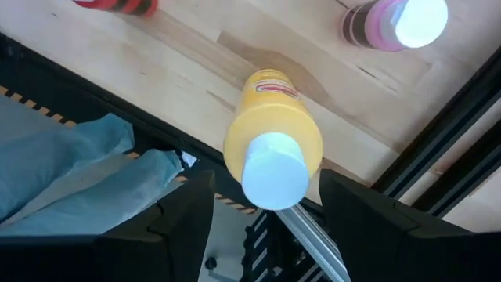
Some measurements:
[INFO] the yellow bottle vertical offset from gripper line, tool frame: Up by 1.8 cm
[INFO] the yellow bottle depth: 9.8 cm
